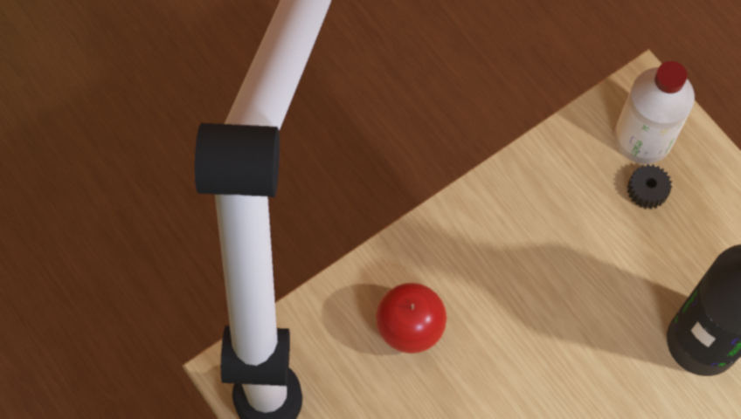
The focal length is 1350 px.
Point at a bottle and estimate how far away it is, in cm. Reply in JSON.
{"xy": [654, 113], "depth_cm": 135.7}
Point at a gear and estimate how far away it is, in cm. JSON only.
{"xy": [647, 193], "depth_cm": 142.4}
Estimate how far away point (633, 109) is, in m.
1.38
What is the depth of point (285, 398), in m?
1.32
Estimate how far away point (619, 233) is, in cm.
142.9
